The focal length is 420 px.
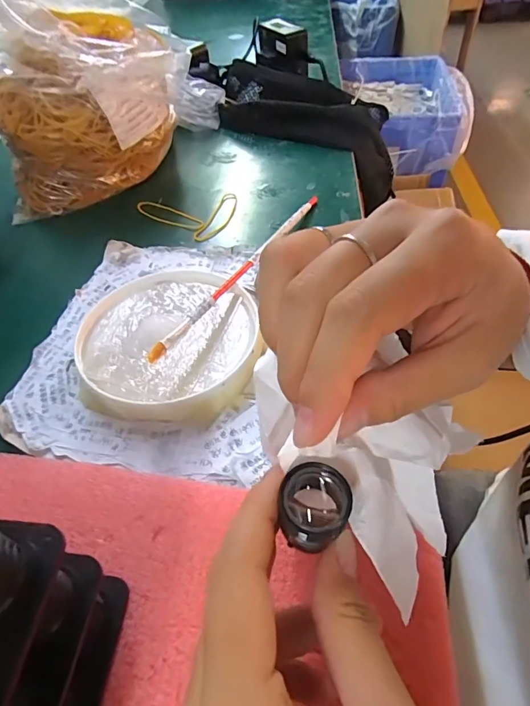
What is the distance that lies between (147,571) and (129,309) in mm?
175

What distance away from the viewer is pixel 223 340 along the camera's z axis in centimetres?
27.8

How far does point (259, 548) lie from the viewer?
124mm

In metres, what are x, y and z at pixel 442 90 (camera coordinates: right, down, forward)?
(0.565, -0.838, 1.351)

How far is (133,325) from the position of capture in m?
0.292

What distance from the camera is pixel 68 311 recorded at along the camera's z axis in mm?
319

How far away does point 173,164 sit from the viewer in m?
0.467

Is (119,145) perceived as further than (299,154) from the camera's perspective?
No

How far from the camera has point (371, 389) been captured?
14.0 cm

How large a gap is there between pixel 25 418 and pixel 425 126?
50.16 inches

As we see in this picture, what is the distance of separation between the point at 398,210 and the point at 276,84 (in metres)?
0.466

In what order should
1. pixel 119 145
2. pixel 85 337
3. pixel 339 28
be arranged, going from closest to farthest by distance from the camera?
pixel 85 337
pixel 119 145
pixel 339 28

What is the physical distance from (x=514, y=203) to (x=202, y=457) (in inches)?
83.33

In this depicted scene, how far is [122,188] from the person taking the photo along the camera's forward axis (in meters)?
0.427

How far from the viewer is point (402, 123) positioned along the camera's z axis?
1.167 m

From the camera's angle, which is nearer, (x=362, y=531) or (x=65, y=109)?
(x=362, y=531)

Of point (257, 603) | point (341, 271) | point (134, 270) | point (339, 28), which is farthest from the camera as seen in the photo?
point (339, 28)

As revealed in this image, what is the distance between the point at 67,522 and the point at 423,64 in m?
1.764

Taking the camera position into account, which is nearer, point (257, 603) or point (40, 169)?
point (257, 603)

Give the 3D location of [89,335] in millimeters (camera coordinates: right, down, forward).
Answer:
(-119, -12, 286)

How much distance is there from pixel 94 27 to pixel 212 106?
161 mm

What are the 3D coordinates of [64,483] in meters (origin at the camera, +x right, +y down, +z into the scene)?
(-0.105, 0.068, 0.222)

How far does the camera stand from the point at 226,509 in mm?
209
